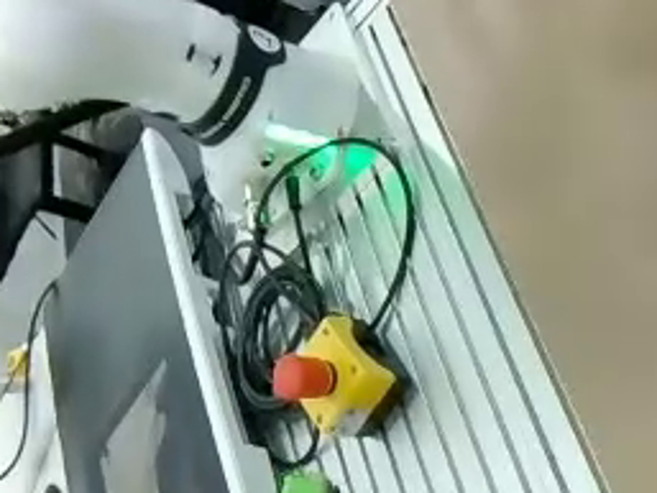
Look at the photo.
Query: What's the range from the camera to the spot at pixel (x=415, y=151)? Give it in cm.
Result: 85.1 centimeters.
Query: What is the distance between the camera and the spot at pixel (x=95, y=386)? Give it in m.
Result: 1.145 meters.
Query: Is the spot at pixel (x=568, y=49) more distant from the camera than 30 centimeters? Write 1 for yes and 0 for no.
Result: 1
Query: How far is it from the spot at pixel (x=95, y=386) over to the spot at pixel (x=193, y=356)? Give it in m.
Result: 0.244 meters.
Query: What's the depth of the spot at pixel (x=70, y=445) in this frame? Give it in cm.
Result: 117.4 centimeters.
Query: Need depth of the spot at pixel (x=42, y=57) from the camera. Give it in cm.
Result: 71.9 centimeters.
